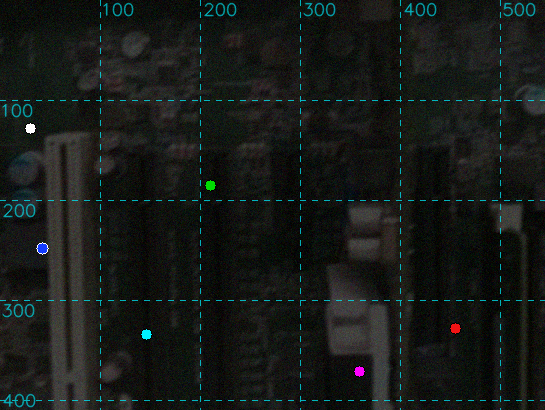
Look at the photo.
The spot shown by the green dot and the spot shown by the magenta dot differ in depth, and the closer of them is the spot shown by the magenta dot.
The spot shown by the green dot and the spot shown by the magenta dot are 0.097 meters apart.
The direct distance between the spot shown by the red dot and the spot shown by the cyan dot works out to 0.090 meters.
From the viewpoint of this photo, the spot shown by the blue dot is 0.225 meters away.
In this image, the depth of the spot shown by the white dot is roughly 0.225 meters.
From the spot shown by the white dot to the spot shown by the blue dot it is 0.034 meters.
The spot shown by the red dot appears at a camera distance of 0.231 meters.
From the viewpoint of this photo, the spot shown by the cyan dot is 0.230 meters away.
